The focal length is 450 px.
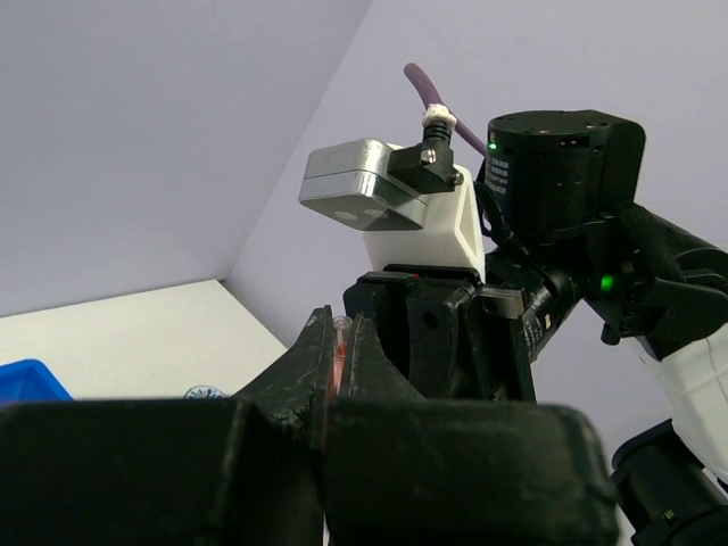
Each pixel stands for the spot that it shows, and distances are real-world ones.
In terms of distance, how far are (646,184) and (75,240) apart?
2.692 feet

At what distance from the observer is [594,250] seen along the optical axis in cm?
22.9

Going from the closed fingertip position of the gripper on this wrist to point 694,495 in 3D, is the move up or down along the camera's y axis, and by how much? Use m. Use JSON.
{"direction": "down", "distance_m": 0.160}

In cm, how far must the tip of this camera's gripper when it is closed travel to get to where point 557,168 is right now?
12.7

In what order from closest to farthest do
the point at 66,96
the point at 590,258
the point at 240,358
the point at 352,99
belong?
the point at 590,258 → the point at 66,96 → the point at 240,358 → the point at 352,99

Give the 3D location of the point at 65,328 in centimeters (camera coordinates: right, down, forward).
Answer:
(-41.9, 7.2, 62.0)

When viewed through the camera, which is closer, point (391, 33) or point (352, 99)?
point (391, 33)

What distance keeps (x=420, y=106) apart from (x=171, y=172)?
16.72 inches

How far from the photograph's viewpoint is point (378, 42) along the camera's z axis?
0.787m

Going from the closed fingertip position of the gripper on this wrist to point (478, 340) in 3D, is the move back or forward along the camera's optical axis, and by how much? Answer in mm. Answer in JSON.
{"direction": "forward", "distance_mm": 19}

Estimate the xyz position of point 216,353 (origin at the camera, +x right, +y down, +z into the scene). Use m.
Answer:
(-0.247, 0.128, 0.749)

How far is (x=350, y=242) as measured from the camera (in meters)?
0.865

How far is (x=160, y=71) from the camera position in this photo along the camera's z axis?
0.561 meters

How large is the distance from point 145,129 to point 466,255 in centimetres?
57.4

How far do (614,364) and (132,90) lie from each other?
78.3cm

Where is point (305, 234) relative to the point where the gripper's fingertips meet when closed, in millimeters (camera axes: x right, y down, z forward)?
(-113, -102, 759)

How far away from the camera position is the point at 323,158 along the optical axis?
0.178 m

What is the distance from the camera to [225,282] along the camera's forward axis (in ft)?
3.340

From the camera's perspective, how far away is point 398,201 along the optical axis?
16.9 cm

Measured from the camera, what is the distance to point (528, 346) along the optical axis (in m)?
0.191

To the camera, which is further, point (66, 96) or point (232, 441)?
point (66, 96)

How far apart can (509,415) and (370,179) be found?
0.135 m

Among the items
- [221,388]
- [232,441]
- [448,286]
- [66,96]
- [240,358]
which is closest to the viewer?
[232,441]

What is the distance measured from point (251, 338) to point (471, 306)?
2.365ft

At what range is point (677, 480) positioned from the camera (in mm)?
370

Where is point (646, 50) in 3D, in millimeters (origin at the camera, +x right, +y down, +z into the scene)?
(391, -314, 612)
